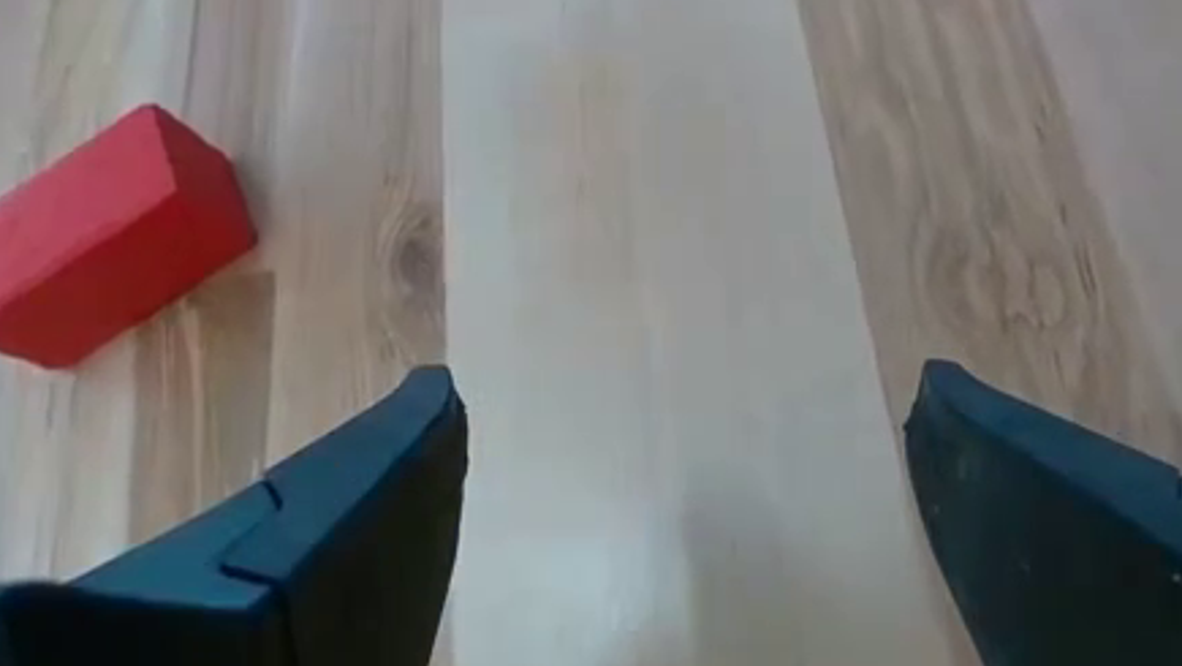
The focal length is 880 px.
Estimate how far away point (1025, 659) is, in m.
0.081
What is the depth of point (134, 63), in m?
0.254
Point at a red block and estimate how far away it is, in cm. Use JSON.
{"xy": [85, 251], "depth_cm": 19.3}
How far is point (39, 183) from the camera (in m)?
0.203
